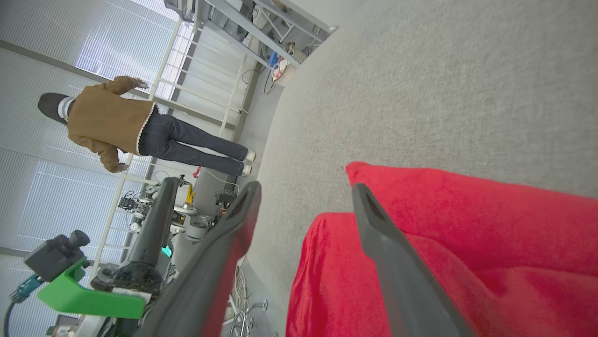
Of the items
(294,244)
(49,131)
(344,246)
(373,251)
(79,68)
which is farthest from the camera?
(79,68)

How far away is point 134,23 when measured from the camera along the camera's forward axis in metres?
2.421

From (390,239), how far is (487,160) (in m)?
0.105

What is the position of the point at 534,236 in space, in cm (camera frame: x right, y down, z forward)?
(11.1, 3.3, 10.3)

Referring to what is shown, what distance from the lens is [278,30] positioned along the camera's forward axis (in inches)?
101.60

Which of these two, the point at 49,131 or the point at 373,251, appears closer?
the point at 373,251

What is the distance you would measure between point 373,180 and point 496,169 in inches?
2.85

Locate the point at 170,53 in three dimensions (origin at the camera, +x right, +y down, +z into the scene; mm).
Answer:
(-1471, -1317, 2616)

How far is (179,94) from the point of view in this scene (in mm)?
2735

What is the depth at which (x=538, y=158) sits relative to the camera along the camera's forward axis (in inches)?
4.41

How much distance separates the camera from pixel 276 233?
396mm

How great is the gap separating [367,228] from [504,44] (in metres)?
0.157

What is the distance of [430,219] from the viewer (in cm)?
13.8

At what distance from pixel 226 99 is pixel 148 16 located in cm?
119.3

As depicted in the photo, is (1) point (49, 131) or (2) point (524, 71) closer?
(2) point (524, 71)

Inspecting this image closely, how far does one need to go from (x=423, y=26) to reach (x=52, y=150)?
3.171m

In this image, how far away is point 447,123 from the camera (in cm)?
16.2

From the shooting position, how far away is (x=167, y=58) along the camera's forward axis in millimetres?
2602

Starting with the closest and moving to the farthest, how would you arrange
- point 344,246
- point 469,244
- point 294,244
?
1. point 469,244
2. point 344,246
3. point 294,244

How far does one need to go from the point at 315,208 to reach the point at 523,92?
0.726 feet

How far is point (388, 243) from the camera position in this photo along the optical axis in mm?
74

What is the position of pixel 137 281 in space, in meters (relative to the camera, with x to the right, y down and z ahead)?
(-0.159, 0.113, 0.221)
